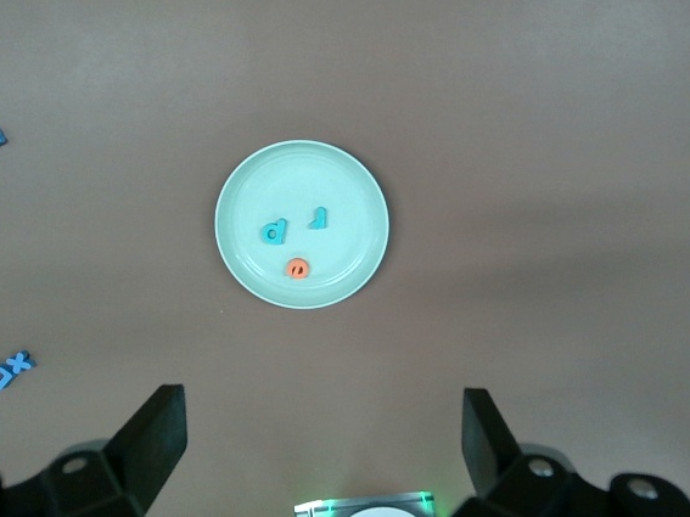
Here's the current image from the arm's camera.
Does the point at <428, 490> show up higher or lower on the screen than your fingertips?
lower
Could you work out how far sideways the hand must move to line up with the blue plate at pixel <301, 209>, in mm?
left: 54 millimetres
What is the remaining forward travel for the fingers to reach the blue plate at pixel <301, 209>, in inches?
15.8 inches
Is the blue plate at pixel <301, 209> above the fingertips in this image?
yes
